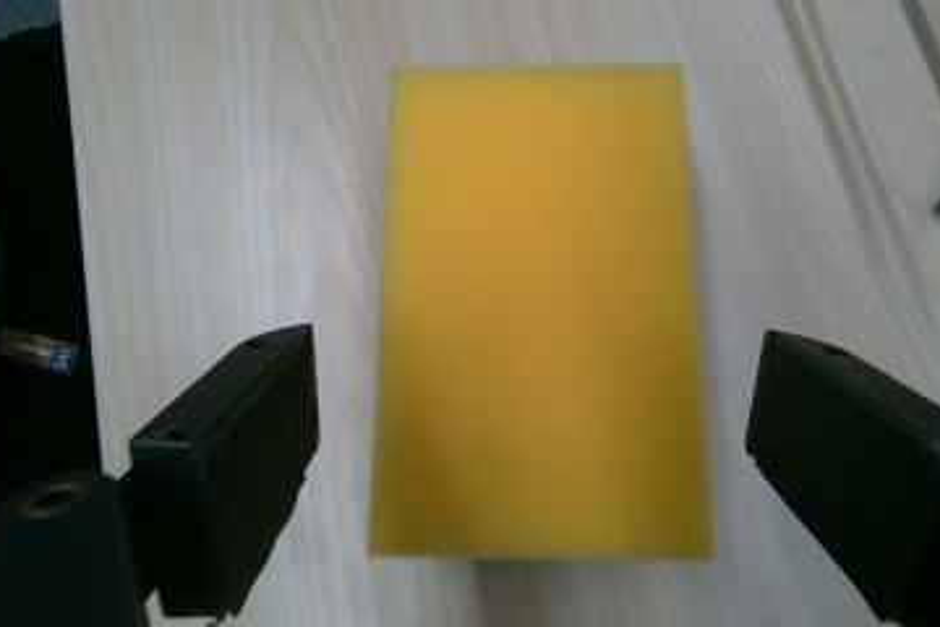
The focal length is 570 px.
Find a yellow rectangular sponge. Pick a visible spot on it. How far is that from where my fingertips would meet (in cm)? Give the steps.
Where the fingertips would meet: at (521, 346), depth ≈ 11.2 cm
Yellow rectangular sponge: at (541, 416), depth ≈ 11.9 cm
Ahead = object depth − fingertip depth = 11.9 − 11.2 = 0.7 cm
Right of the fingertips ≈ 0.5 cm
Down from the fingertips ≈ 1.5 cm
Straight-line distance = √(ahead² + right² + down²) = √(0.7² + 0.5² + 1.5²) = 1.7 cm
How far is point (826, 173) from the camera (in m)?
0.161
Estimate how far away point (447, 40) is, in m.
0.175
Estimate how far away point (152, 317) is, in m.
0.162
